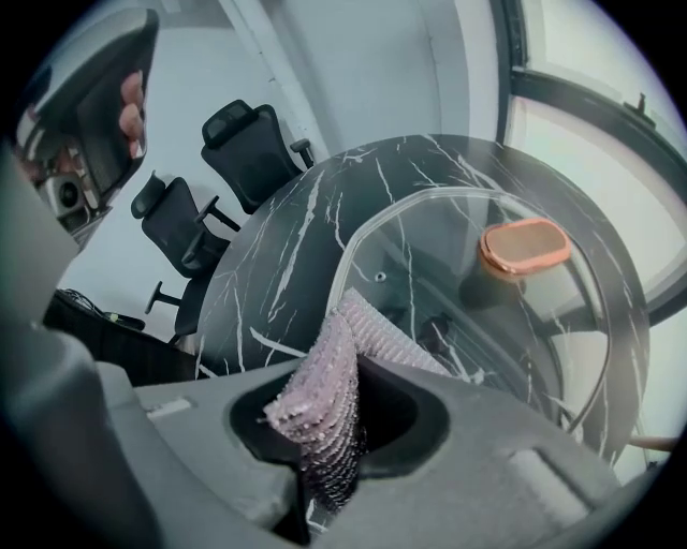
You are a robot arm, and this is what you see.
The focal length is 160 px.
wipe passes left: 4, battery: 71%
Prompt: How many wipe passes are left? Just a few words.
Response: 4 wipe passes

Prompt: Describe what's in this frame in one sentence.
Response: A gripper holds a pinkish, textured cloth over a round black marble-look table with a clear glass lid that has a copper-rimmed handle, with black office chairs in the background.

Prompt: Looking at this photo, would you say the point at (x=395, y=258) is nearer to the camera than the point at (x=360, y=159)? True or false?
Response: true

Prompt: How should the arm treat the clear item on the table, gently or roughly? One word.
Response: Gently

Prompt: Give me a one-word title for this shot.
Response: Wiping

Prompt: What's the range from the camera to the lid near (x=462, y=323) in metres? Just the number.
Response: 0.116

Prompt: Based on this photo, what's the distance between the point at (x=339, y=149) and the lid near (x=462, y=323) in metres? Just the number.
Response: 1.117

